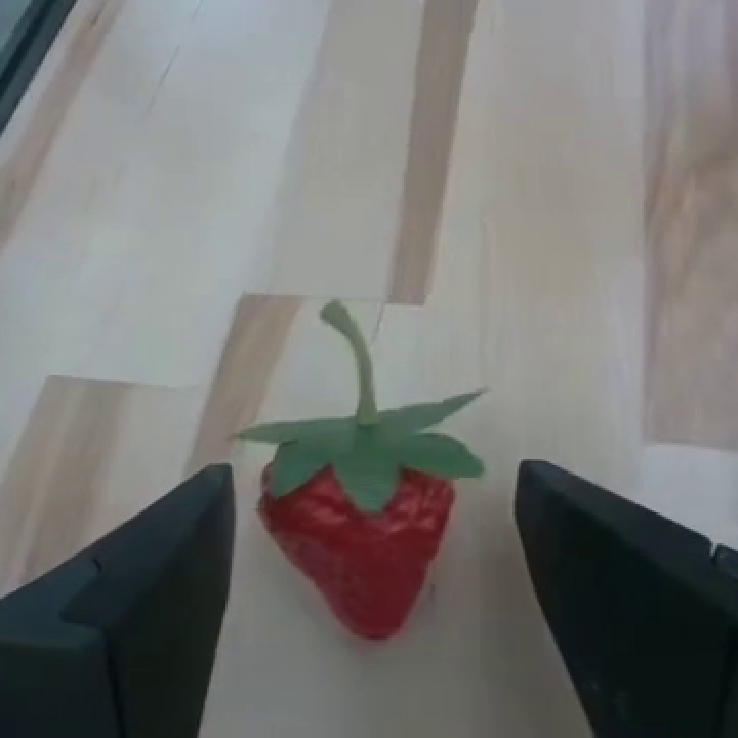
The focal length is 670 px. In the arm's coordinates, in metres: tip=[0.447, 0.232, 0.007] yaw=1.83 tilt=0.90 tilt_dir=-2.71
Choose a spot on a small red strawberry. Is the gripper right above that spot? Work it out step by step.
Small red strawberry: pixel (359, 529)
Where the gripper would land: (379, 486)
Gap right in the image ~ -0.002 m
Gap up in the image ~ -0.010 m
Image right, in the arm's axes = (cos(yaw), sin(yaw)) = (cos(1.83), sin(1.83)) = (-0.256, 0.967)
Image up, in the arm's axes = (-sin(yaw), cos(yaw)) = (-0.967, -0.256)
Move = gap right * image right + gap up * image up = -0.002 * (-0.256, 0.967) + (-0.010) * (-0.967, -0.256) = (0.010, 0.001) m
Target = tip + move = (0.447, 0.232) + (0.010, 0.001) = (0.457, 0.233) m
Length of the move = sqrt(0.010**2 + 0.001**2) = 0.010 m
Lined up (within 0.02 m)? 0.010 < 0.02, so yes
